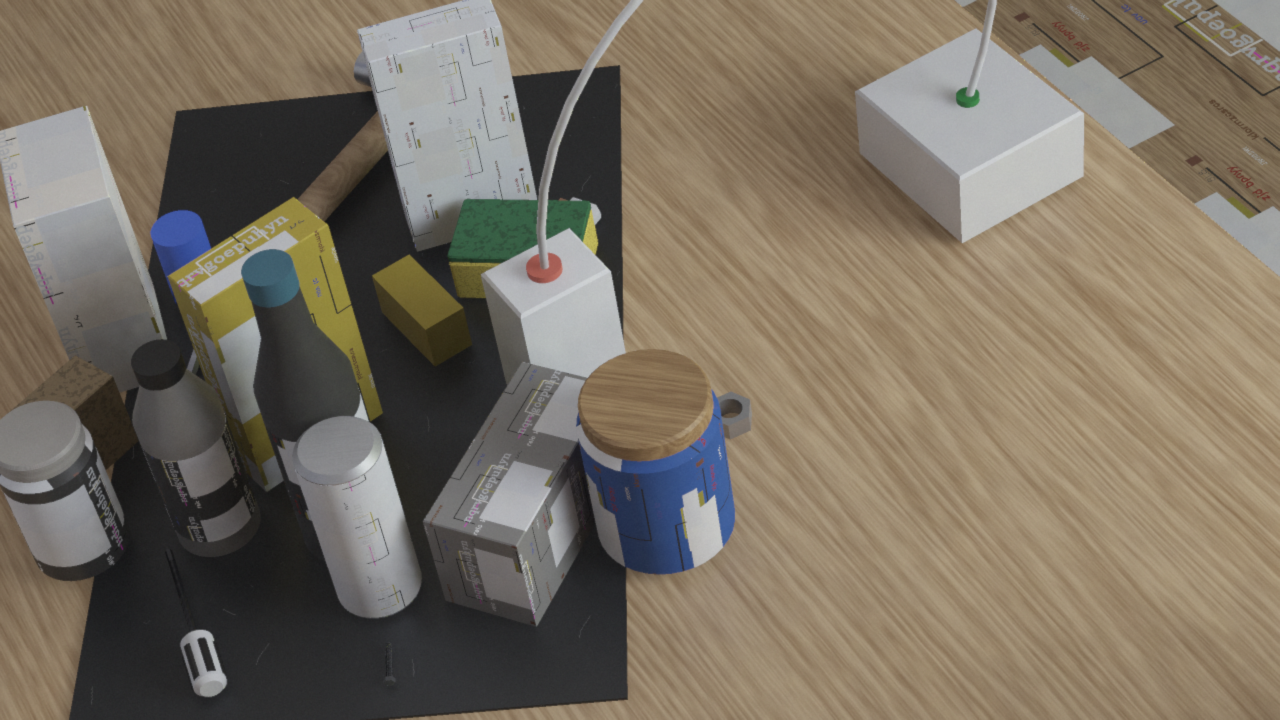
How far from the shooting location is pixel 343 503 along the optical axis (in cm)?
144.6

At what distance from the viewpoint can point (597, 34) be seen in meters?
1.897

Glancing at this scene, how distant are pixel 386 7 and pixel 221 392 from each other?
19.42 inches

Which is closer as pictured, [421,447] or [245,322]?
[245,322]

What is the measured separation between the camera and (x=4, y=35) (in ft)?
6.519

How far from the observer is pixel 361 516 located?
1.457 m

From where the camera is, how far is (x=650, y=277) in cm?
170.9

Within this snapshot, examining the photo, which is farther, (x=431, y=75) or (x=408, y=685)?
(x=431, y=75)

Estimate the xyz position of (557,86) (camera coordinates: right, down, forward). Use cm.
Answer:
(-6.1, -20.3, 185.6)

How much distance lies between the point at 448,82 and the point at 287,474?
0.303 meters

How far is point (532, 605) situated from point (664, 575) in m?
0.087

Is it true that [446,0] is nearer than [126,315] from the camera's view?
No

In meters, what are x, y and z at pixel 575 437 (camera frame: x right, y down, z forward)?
(-0.039, 0.047, 1.507)

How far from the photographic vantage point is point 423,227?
68.36 inches

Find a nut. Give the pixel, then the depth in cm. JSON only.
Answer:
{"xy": [738, 407], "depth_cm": 160.7}

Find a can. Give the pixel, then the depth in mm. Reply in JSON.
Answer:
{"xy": [357, 516], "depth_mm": 1456}

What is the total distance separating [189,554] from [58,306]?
0.614 ft

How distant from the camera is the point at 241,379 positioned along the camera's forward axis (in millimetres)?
1543

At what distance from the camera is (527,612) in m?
1.501
